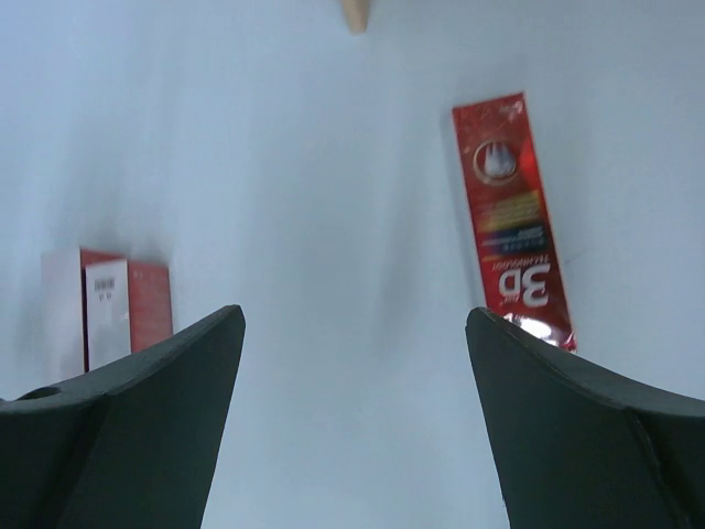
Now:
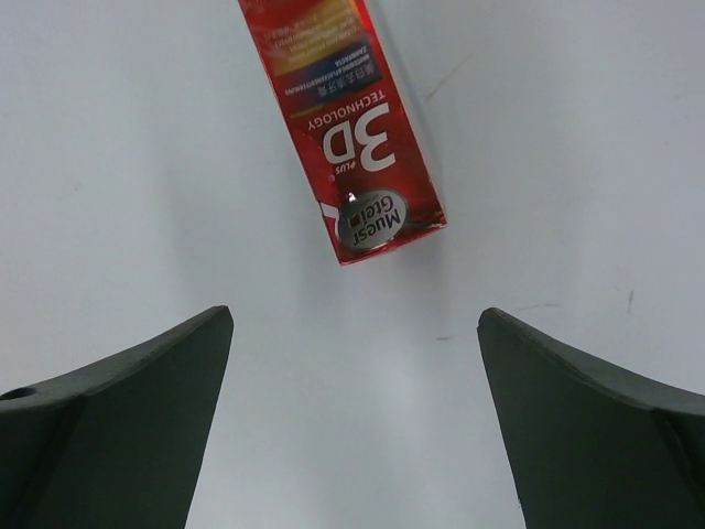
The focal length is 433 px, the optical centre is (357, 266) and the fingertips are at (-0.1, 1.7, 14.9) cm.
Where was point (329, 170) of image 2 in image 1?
[500, 298]
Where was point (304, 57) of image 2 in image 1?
[498, 224]
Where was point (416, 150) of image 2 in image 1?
[563, 299]
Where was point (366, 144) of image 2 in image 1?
[528, 288]
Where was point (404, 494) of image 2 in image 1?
out of view
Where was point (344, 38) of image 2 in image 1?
[527, 219]
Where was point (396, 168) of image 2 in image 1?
[547, 307]
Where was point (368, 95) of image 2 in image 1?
[537, 257]
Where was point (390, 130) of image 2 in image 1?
[547, 282]
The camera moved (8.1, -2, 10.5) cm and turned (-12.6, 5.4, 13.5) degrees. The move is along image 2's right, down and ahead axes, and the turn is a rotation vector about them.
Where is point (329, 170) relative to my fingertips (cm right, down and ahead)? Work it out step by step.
Match in image 1: (500, 298)
Lens distortion: small
Corrected for the turn = (500, 298) rotated by (12.6, -5.4, -13.5) degrees = (450, 174)
Disparity in x = 450 - 329 = 121 px
Pixels from centre = 450 - 357 = 93 px
Depth = (focal length * move right - pixels from centre * move ahead) / disparity = (433 * 8.1 - 93 * 10.5) / 121 = (3507.3 - 976.5) / 121 = 2530.8 / 121 = 20.9 cm
Right of the camera = (x - centre x) * depth / focal length = (329 - 357) * 20.9 / 433 = -1.4 cm
Down from the camera = (y - centre y) * depth / focal length = (170 - 266) * 20.9 / 433 = -4.6 cm
Offset = (right, down, depth) - fingertips = (-1.4, -4.6, 20.9) - (-0.1, 1.7, 14.9) = (-1.3, -6.3, 6.0) cm
Between the fingers? no
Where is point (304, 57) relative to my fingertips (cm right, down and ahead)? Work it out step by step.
Match in image 1: (498, 224)
Lens distortion: small
Corrected for the turn = (498, 224) rotated by (12.6, -5.4, -13.5) degrees = (435, 99)
Disparity in x = 435 - 304 = 131 px
Pixels from centre = 435 - 357 = 78 px
Depth = (focal length * move right - pixels from centre * move ahead) / disparity = (433 * 8.1 - 78 * 10.5) / 131 = (3507.3 - 819) / 131 = 2688.3 / 131 = 20.5 cm
Right of the camera = (x - centre x) * depth / focal length = (304 - 357) * 20.5 / 433 = -2.5 cm
Down from the camera = (y - centre y) * depth / focal length = (57 - 266) * 20.5 / 433 = -9.9 cm
Offset = (right, down, depth) - fingertips = (-2.5, -9.9, 20.5) - (-0.1, 1.7, 14.9) = (-2.4, -11.6, 5.6) cm
Between the fingers? no
